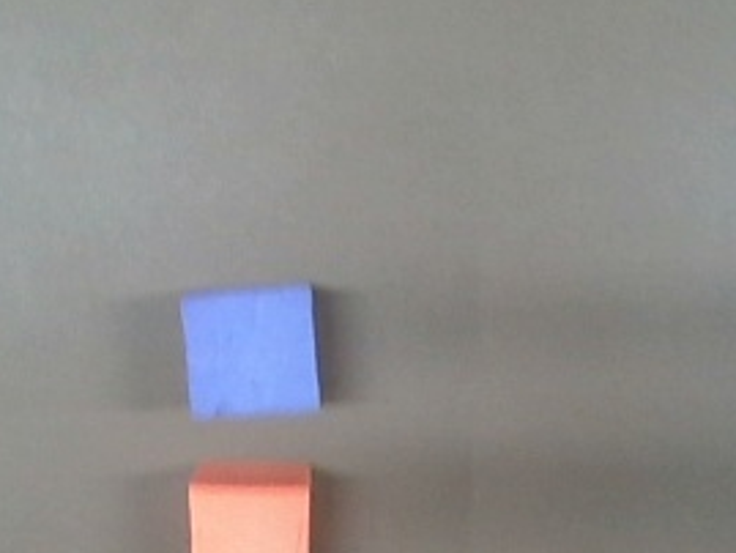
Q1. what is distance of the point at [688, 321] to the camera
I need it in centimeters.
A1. The estimated depth of the point at [688, 321] from the camera is 57.3 cm.

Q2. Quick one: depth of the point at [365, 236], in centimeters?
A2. In camera coordinates, the point at [365, 236] has a depth of 56.3 cm.

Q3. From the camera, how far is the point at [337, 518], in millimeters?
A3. Along the camera's viewing axis, the point at [337, 518] is 569 mm out.

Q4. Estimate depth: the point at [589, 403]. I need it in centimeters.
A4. Measured from the camera, the point at [589, 403] is 57.3 cm away.

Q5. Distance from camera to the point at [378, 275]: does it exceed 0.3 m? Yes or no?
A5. yes

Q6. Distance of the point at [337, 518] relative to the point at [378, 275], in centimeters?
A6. The direct distance between the point at [378, 275] and the point at [337, 518] works out to 13.4 cm.

